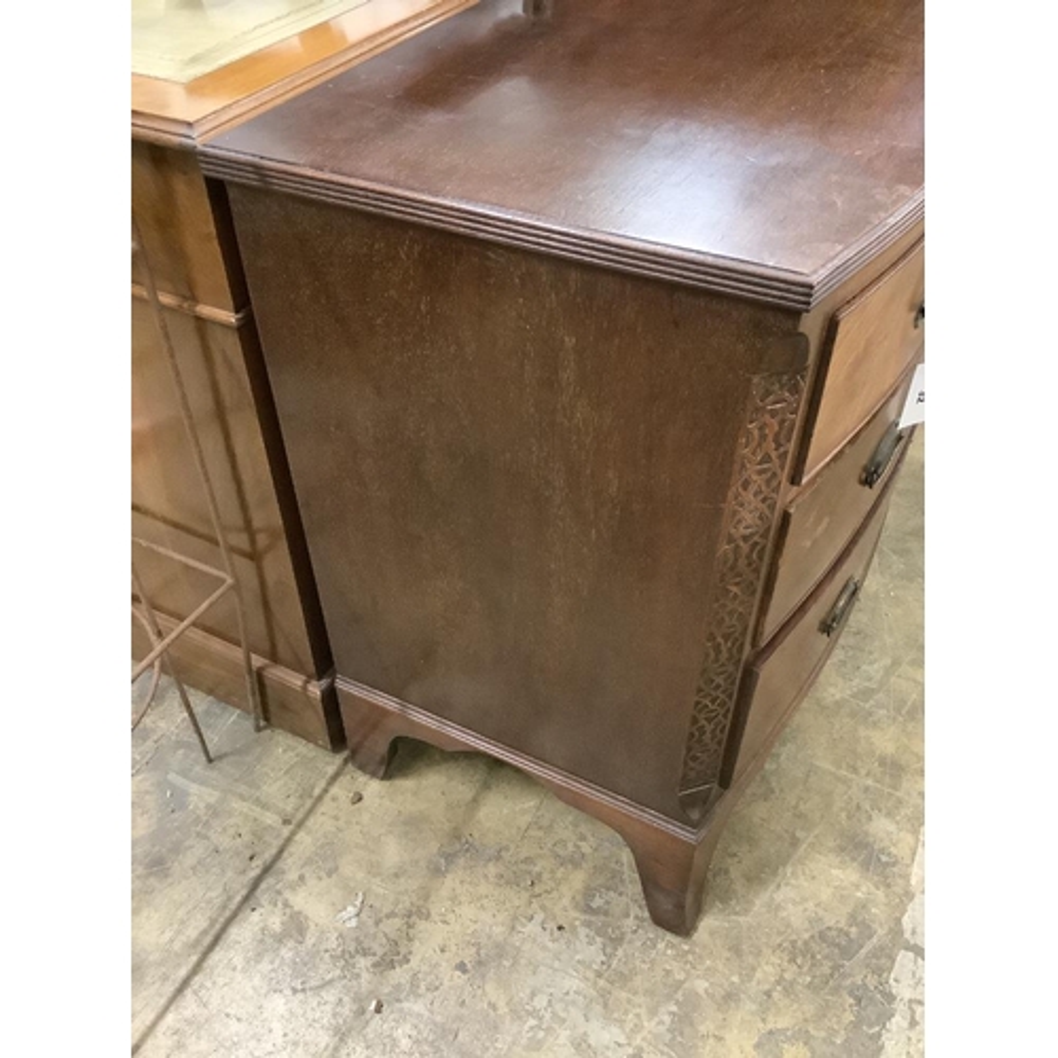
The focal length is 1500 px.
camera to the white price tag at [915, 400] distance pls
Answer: 135.7 cm
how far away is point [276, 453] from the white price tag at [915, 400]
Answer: 60.2 cm
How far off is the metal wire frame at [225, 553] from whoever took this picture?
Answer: 152.2 cm
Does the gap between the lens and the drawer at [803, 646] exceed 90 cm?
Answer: yep
